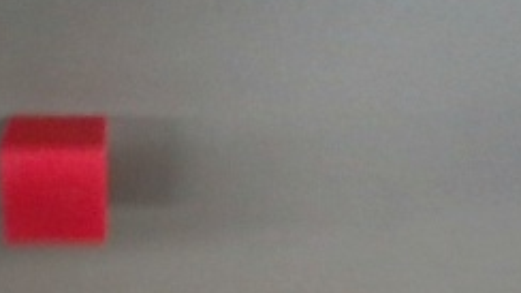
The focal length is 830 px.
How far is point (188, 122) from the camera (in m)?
0.301
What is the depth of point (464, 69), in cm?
29.3
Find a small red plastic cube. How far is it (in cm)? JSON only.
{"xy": [54, 155], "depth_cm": 26.8}
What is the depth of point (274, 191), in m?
0.313
